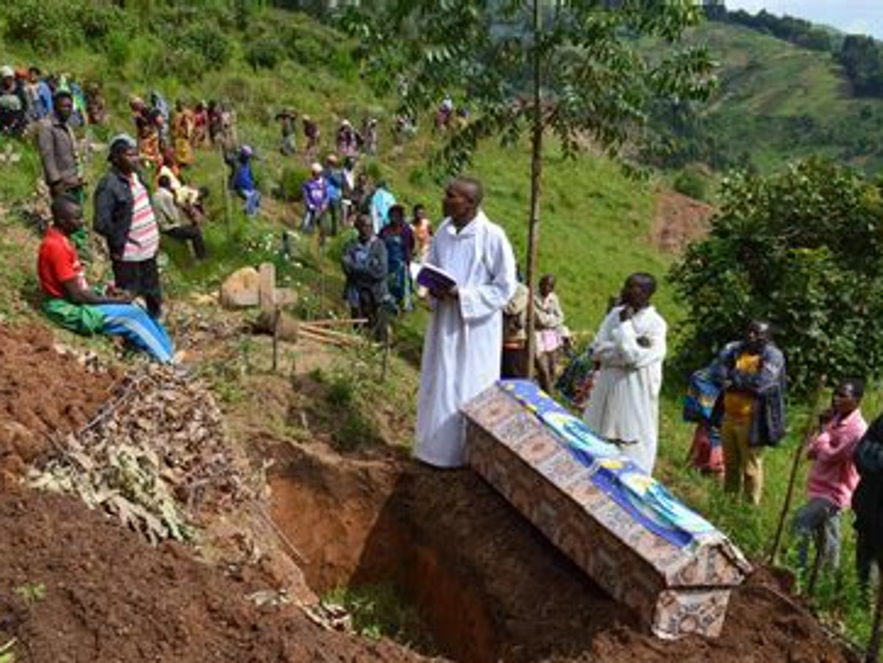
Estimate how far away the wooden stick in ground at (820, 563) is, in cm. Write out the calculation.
Edges: (822, 540), (809, 598)
Real size ~ 31.4 cm
Apparent size = sqrt((822 - 809)**2 + (598 - 540)**2) = 59 px
Focal length ~ 960 px
Distance from the camera = focal length * real size / apparent size = 960 * 31.4 / 59 = 510.9 cm
